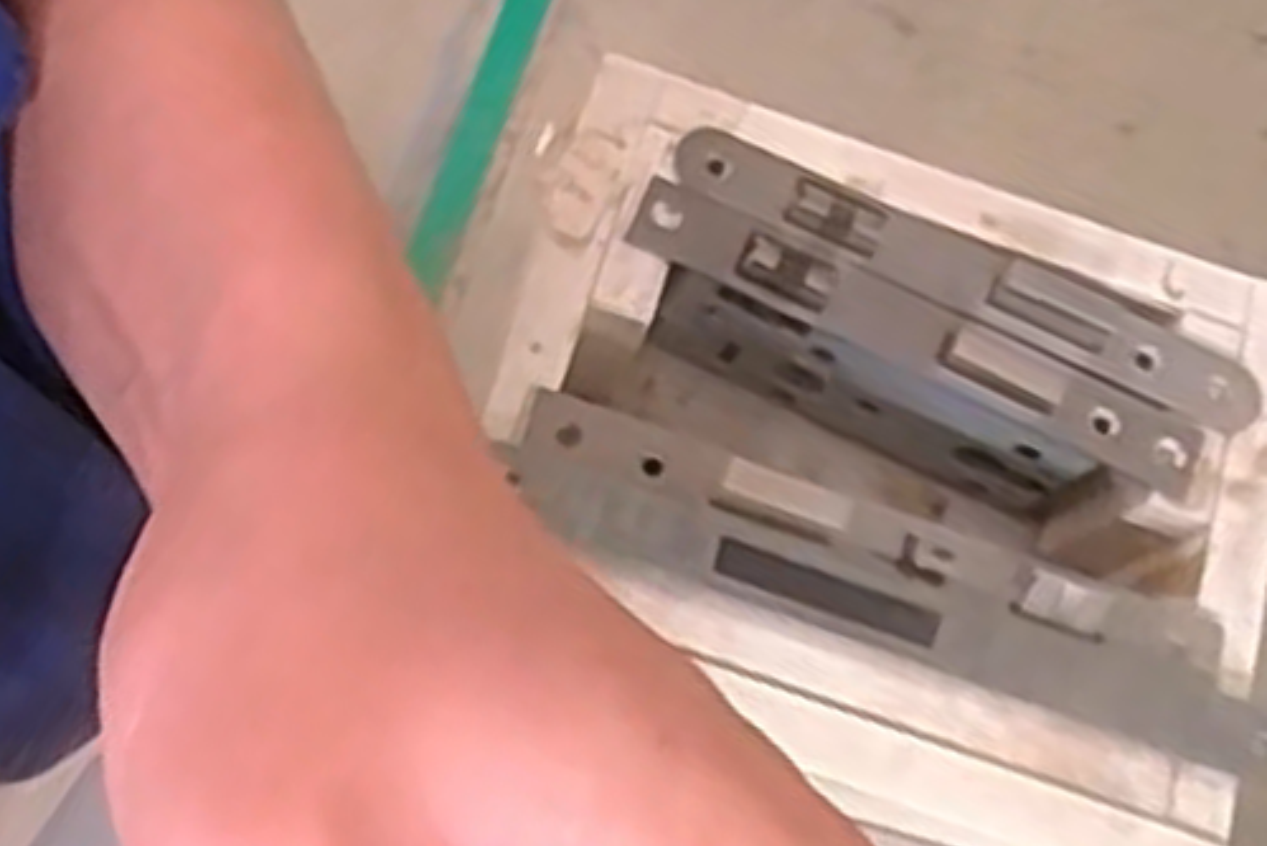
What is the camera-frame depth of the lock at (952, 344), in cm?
52.9
